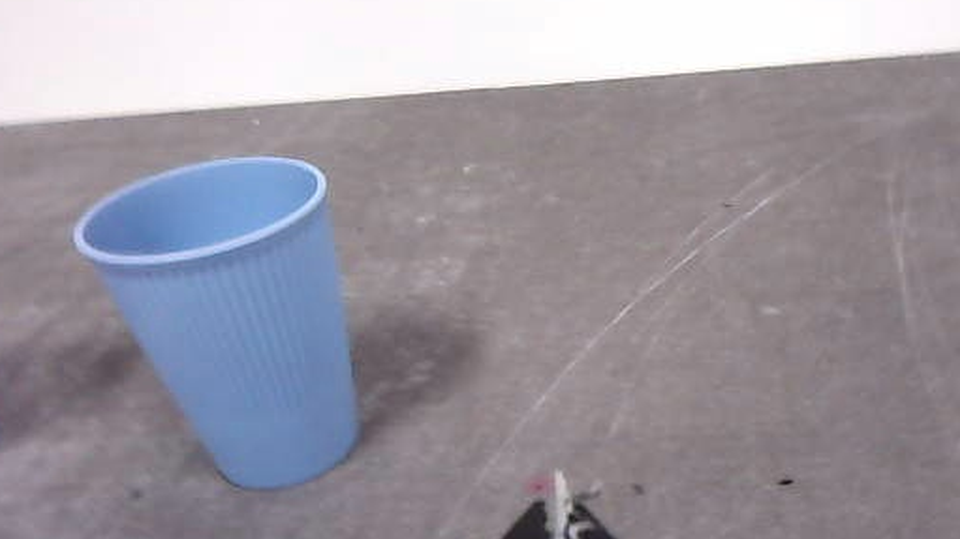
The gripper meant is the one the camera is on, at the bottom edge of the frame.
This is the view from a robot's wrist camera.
Q1. what correction lines the end effector up with the ribbed blue plastic cup at pixel (213, 254)? horizontal and vertical
Give it in millimeters. Return JSON. Use signs: + is right and down.
A1. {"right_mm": -105, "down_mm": -9}

Q2. What's the along-axis gap between the gripper tips and the ribbed blue plastic cup at pixel (213, 254) (millimeters)? Return JSON.
A2. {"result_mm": 138}

